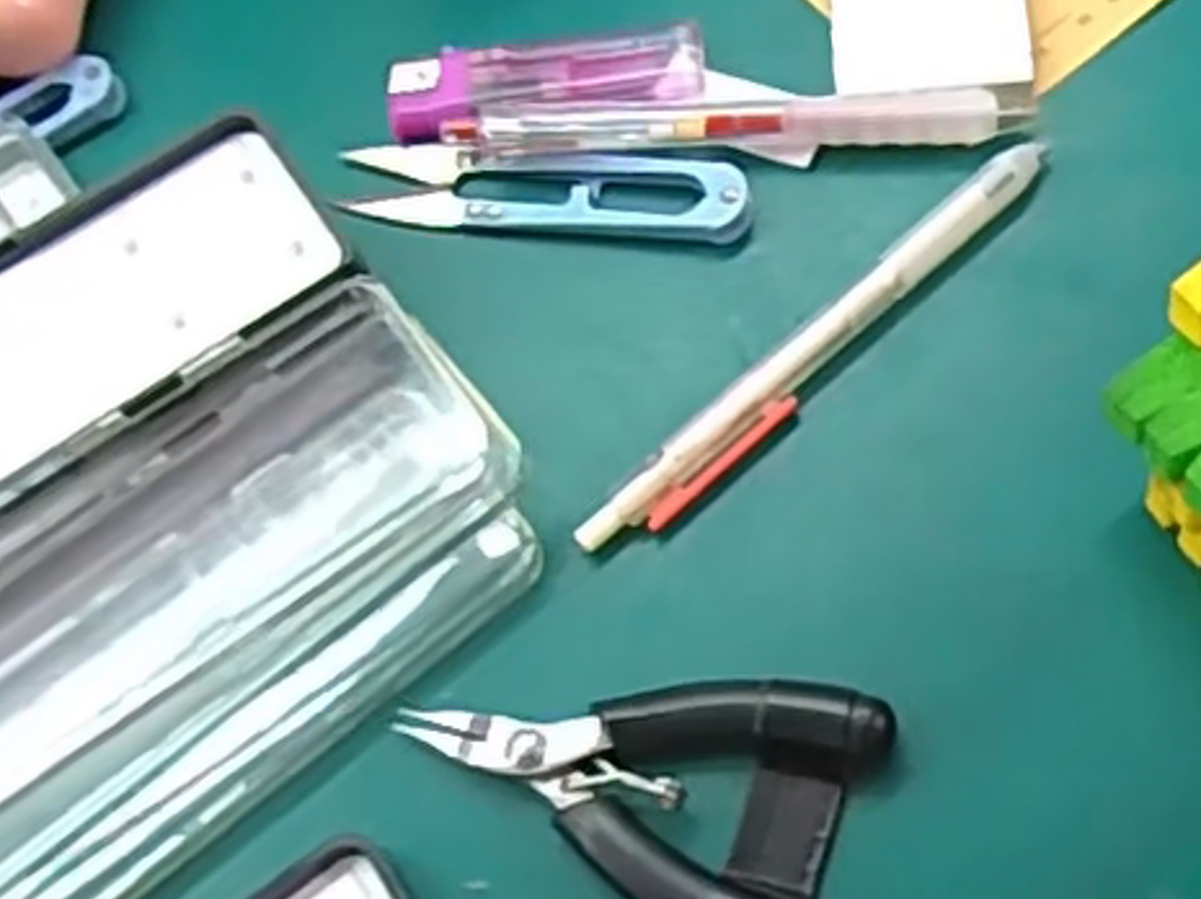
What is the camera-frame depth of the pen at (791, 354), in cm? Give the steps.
Edges: (588, 552), (1042, 140)
True span parallel to the image plane ≈ 13.9 cm
Span in the image = sqrt((1042 - 588)^2 + (552 - 140)^2) = 613 px
Focal length ≈ 1520 px
Depth = focal length * true span / span in the image = 1520 * 13.9 / 613 = 34.5 cm
